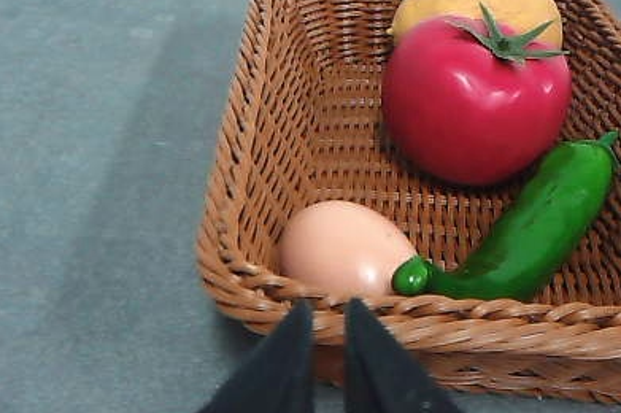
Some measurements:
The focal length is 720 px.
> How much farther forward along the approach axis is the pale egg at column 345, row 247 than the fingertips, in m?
0.109 m.
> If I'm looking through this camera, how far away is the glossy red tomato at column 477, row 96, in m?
0.301 m.
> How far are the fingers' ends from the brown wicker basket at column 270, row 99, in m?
0.198 m.
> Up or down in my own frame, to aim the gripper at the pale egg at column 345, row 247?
Down.
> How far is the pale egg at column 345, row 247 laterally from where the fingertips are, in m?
Right 0.004 m.
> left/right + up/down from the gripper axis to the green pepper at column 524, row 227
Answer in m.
Right 0.074 m and down 0.054 m.
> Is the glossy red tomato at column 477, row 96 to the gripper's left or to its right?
Right.
